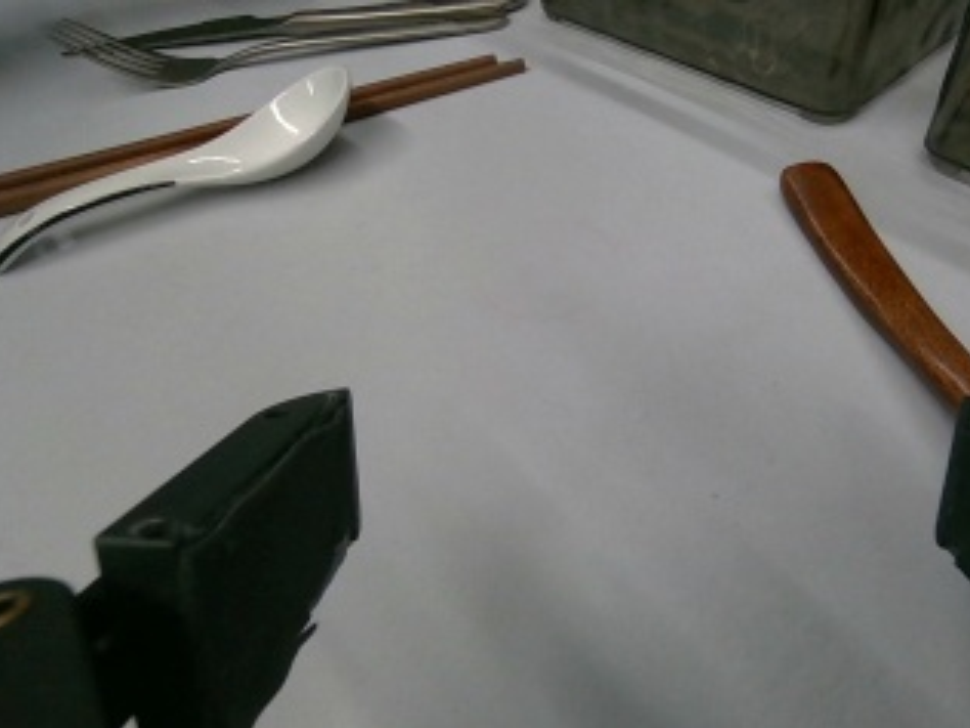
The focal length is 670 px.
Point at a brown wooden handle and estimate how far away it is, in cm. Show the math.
Pixel: (821, 204)
Edges: (862, 306), (904, 275)
Apparent size = sqrt((904 - 862)**2 + (306 - 275)**2) = 52 px
Actual size ~ 1.3 cm
Depth = focal length * actual size / apparent size = 670 * 1.3 / 52 = 16.8 cm
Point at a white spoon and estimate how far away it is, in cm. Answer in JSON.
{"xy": [290, 130], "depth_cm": 22.6}
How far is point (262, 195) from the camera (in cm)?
23.0
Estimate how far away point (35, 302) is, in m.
0.209
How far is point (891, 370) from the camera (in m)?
0.151
